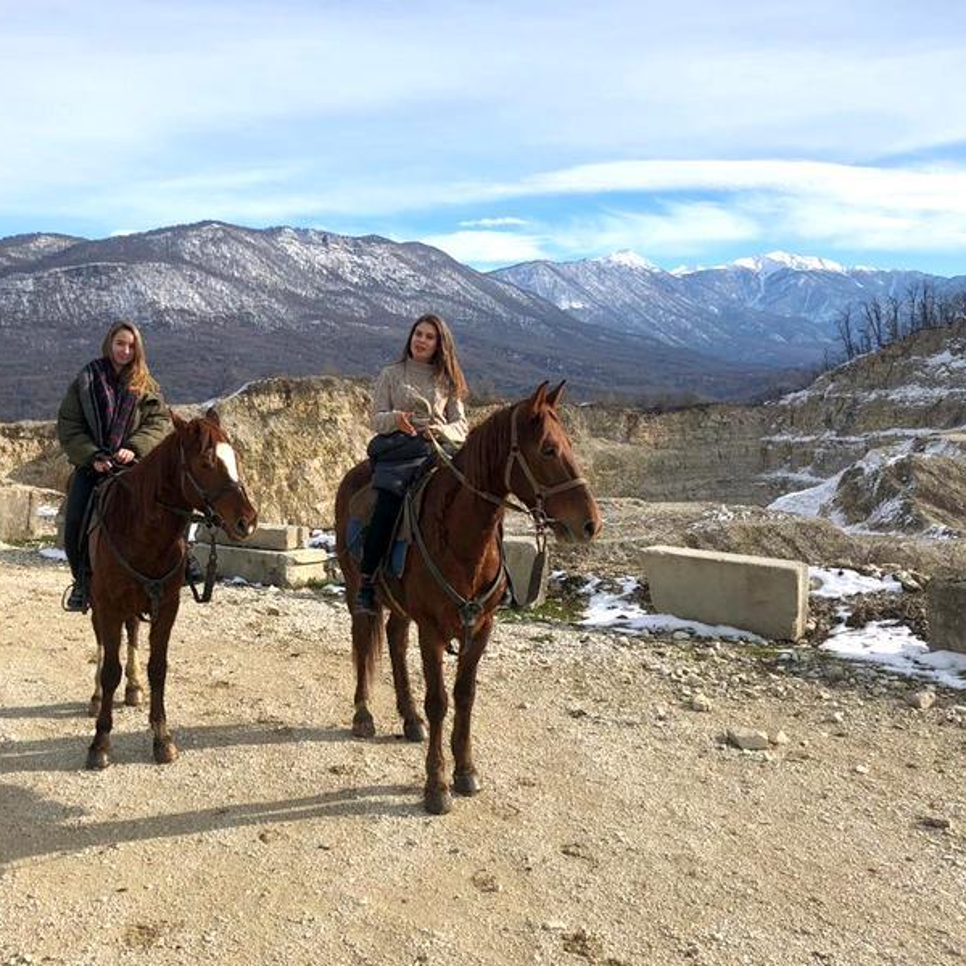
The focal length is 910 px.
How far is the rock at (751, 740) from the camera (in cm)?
632.8
